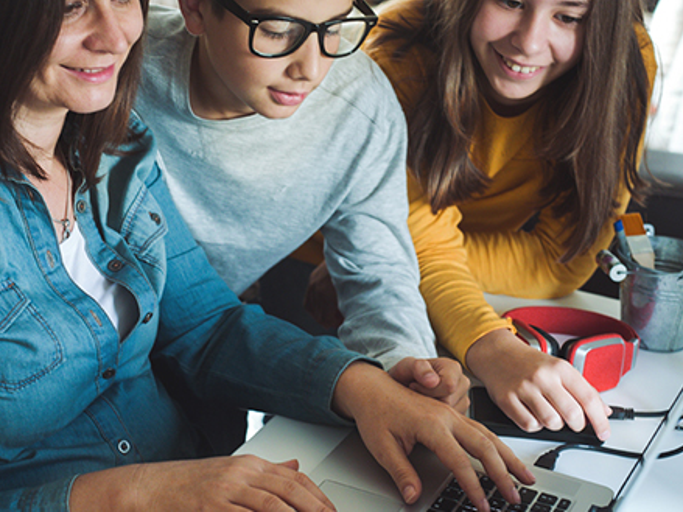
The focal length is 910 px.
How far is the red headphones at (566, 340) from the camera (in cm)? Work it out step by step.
Edge pixels: (508, 310), (618, 384)
Actual size ≈ 15.5 cm
Size in the image = √((618 − 508)² + (384 − 310)²) = 133 px
Depth = focal length × actual size / size in the image = 910 × 15.5 / 133 = 106.1 cm
